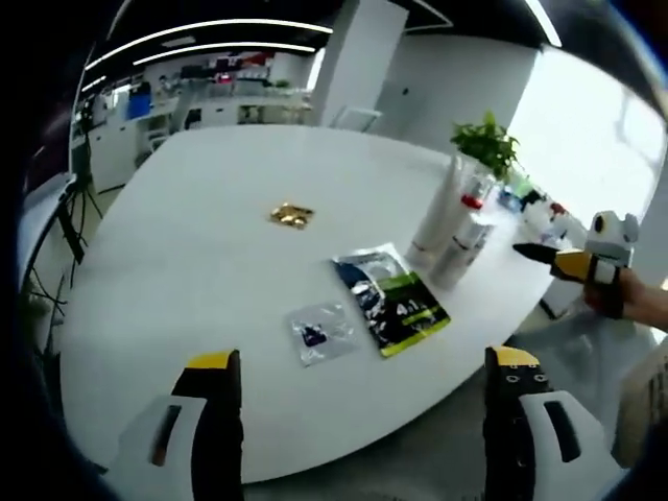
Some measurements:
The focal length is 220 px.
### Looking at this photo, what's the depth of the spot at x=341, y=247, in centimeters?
33.7

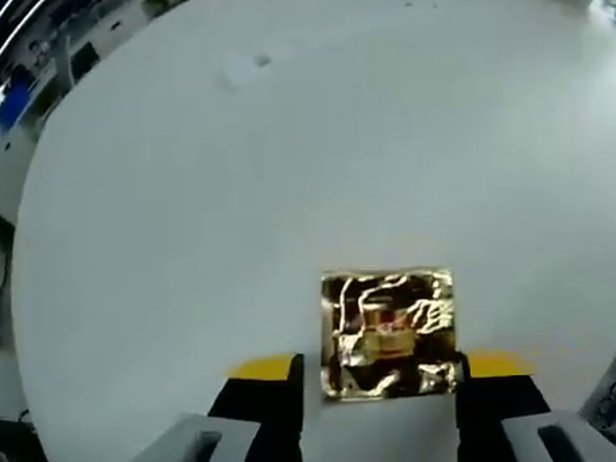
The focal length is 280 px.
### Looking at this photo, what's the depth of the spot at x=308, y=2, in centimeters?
30.3

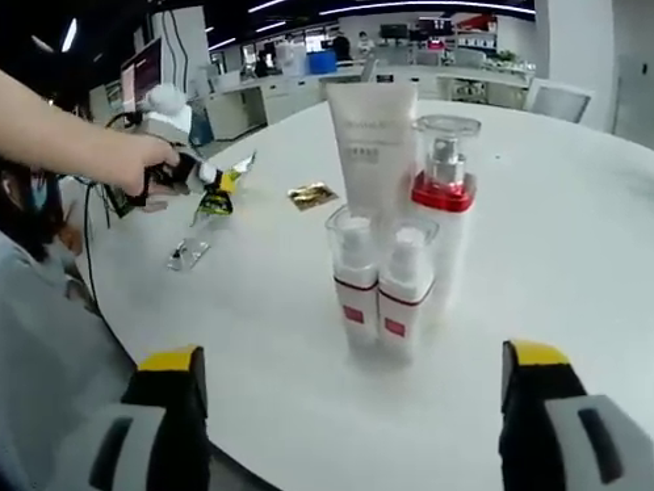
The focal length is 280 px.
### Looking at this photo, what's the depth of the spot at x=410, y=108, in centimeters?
14.4

